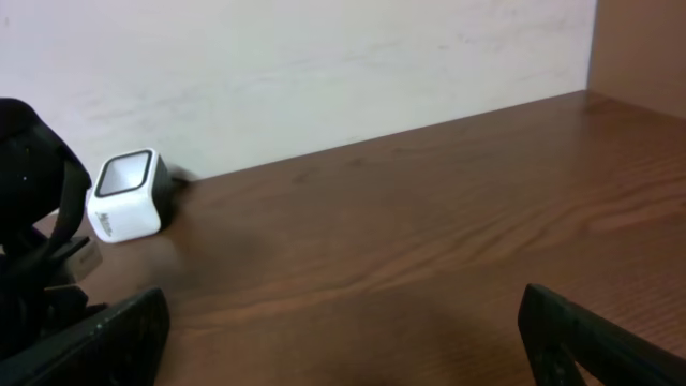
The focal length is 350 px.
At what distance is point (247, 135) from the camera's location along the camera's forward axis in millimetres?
569

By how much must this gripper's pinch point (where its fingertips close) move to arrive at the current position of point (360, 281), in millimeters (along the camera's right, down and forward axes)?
(20, 49, 230)

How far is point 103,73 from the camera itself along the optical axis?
1.626ft

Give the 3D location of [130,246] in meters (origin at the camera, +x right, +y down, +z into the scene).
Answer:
(-0.278, 0.072, 0.459)

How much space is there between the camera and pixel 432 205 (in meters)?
0.40

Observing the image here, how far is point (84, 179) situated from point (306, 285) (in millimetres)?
201

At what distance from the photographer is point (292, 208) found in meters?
0.46

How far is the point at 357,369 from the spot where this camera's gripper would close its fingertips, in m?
0.18

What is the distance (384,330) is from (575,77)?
1.884 feet

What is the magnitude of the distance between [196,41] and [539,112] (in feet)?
1.77

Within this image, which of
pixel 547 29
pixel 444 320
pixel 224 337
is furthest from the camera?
pixel 547 29

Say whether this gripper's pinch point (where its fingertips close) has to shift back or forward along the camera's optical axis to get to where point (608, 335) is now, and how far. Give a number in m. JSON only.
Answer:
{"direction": "back", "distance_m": 0.028}

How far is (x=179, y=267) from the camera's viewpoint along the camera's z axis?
398mm

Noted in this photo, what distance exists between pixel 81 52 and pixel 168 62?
4.47 inches

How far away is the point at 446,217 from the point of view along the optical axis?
38.1 centimetres

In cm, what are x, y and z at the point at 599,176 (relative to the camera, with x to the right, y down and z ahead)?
(29.3, -1.7, 38.8)

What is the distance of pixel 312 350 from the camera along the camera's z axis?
27.3 centimetres

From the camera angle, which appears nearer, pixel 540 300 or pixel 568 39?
pixel 540 300

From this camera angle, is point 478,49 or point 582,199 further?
point 478,49

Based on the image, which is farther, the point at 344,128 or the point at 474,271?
the point at 344,128

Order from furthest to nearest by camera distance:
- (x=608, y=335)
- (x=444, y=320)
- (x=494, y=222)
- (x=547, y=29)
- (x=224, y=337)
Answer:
(x=547, y=29) → (x=494, y=222) → (x=224, y=337) → (x=444, y=320) → (x=608, y=335)

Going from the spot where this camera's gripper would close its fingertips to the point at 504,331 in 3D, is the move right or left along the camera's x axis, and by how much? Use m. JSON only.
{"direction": "right", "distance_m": 0.121}

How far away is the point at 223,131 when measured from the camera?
0.56m

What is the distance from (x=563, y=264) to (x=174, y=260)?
406mm

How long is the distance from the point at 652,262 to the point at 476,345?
6.53 inches

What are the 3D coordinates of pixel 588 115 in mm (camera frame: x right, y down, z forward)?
(374, -115, 517)

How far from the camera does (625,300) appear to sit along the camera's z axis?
255 millimetres
